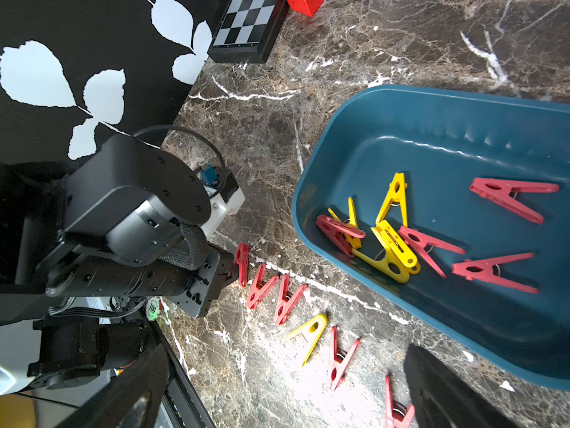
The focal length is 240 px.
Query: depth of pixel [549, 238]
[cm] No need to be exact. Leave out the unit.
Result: 20
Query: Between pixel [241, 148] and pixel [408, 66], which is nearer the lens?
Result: pixel [408, 66]
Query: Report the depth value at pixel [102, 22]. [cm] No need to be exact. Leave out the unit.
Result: 45
